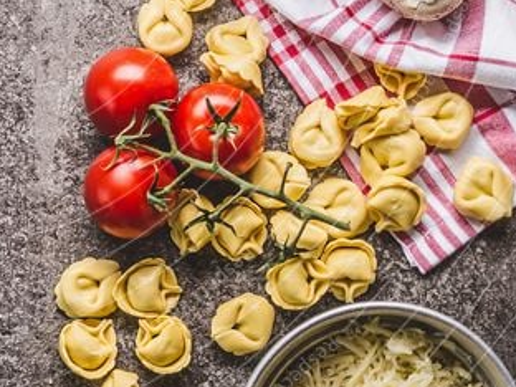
How far is the cherry tomato at 128,191 from me, looking through this camera in cm? A rough figure will do.
Answer:
76 cm from the camera.
the red tomato at 128,88 how wide
Give it in cm. A rough figure will do.
Answer:
That'd be about 4 cm.
I'd like to know the width of the cherry tomato at 128,191. Give it in cm. A rough figure will do.
Answer:
Close to 4 cm.
